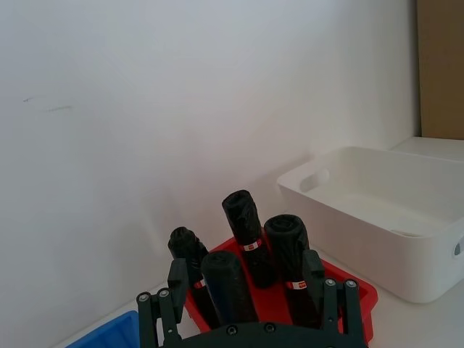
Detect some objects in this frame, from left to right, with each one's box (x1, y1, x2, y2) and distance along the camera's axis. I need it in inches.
- black plastic bag roll: [168, 227, 219, 328]; 14.0 in
- red plastic tray: [185, 238, 378, 343]; 16.6 in
- black plastic bag roll: [201, 251, 258, 326]; 10.9 in
- black plastic bag roll: [222, 190, 276, 288]; 15.4 in
- black plastic bag roll: [265, 215, 320, 328]; 11.8 in
- white plastic bin: [278, 147, 464, 302]; 20.3 in
- brown cardboard box: [417, 0, 464, 139]; 26.2 in

